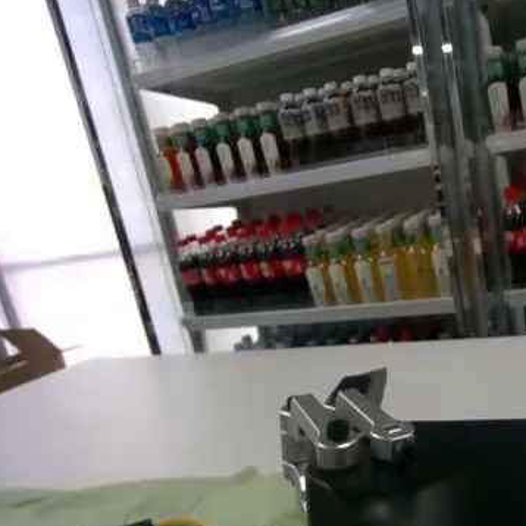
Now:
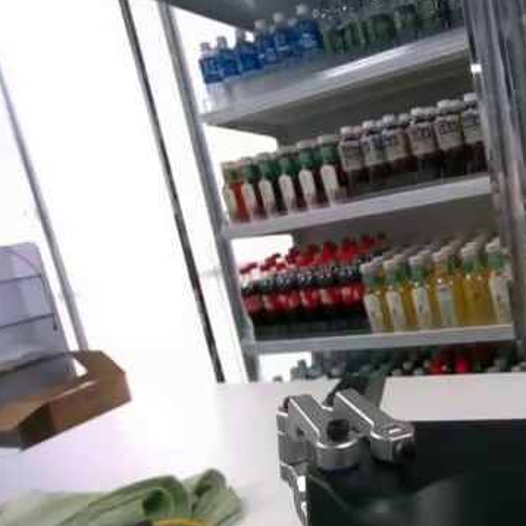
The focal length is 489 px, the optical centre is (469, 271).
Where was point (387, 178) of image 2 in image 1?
[328, 148]
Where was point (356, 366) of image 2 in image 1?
[301, 341]
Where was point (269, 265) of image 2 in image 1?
[209, 237]
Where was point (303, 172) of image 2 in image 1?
[242, 140]
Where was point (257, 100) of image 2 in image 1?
[193, 63]
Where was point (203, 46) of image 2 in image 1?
[131, 1]
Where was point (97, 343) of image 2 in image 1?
[30, 321]
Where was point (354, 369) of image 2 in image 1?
[300, 344]
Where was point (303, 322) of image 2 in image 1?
[244, 296]
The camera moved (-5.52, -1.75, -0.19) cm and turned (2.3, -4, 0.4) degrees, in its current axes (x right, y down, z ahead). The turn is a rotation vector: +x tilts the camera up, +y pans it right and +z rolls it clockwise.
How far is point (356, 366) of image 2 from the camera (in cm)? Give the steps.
In image 1: (301, 341)
Lens distortion: small
With the camera's turn undone = (301, 341) rotated by (-2.3, 4, -0.4) degrees = (338, 361)
Shift in x = 338 - 356 = -18 px
Pixels from centre = 338 - 469 = -131 px
Depth = (focal length * move right - pixels from centre * move ahead) / shift = (489 * (-5.52) - (-131) * (-0.19)) / (-18) = (-2699.28 - 24.89) / (-18) = -2724.17 / (-18) = 151.3 cm
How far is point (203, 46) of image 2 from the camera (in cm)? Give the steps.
In image 1: (131, 1)
Lens distortion: small
With the camera's turn undone = (131, 1) rotated by (-2.3, 4, -0.4) degrees = (184, 39)
Shift in x = 184 - 203 = -19 px
Pixels from centre = 184 - 469 = -285 px
Depth = (focal length * move right - pixels from centre * move ahead) / shift = (489 * (-5.52) - (-285) * (-0.19)) / (-19) = (-2699.28 - 54.15) / (-19) = -2753.43 / (-19) = 144.9 cm
